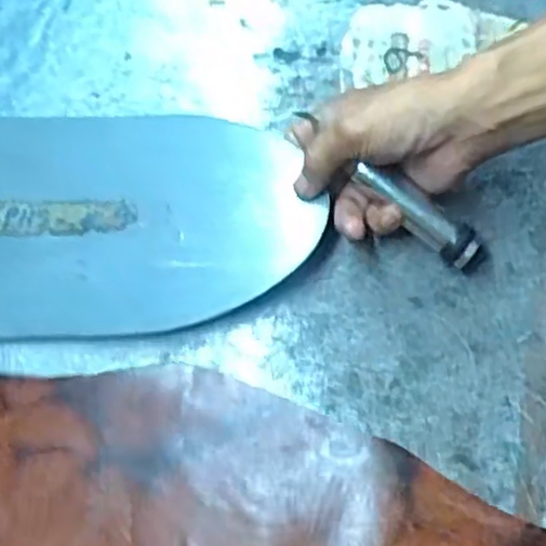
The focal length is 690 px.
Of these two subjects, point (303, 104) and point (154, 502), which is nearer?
point (154, 502)

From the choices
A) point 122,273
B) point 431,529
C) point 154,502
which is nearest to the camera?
point 431,529

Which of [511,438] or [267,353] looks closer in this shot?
[511,438]

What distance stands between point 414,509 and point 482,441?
0.062m

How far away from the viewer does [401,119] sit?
406 mm

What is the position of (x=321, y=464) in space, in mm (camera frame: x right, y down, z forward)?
(31, 120, 424)

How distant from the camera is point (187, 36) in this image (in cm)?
54.7

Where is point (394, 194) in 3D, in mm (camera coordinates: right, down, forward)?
(78, -49, 442)

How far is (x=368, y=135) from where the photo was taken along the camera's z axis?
40.9 cm

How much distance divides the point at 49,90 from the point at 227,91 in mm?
129

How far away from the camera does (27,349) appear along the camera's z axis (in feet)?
1.584

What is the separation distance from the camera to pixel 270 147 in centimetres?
47.9

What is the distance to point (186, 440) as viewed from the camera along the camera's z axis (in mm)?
446

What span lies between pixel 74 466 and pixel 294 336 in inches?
6.31

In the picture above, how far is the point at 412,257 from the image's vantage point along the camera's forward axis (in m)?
0.456

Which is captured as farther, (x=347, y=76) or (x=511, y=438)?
(x=347, y=76)

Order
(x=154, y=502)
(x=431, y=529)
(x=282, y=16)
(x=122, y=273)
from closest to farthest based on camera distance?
(x=431, y=529) < (x=154, y=502) < (x=122, y=273) < (x=282, y=16)

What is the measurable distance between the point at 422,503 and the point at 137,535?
0.578 feet

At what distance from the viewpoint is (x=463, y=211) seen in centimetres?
46.6

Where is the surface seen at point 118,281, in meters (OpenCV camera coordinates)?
(-0.098, 0.008, 0.478)

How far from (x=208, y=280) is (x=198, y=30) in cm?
20.1

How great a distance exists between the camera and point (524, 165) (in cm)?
46.6

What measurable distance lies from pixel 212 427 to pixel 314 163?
0.579ft
